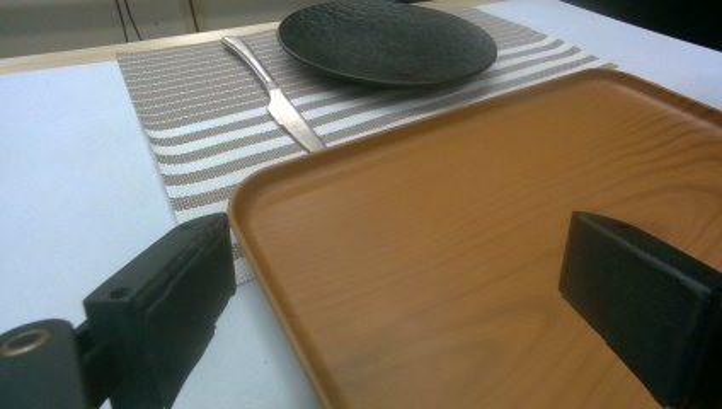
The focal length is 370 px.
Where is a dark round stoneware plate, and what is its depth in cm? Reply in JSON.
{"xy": [375, 41], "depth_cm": 37.1}
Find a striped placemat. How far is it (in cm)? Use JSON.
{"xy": [200, 97], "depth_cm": 29.3}
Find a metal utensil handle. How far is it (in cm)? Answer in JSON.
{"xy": [232, 41], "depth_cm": 36.0}
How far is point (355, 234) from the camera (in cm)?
19.8
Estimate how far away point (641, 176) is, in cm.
25.1
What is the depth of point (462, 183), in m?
0.233
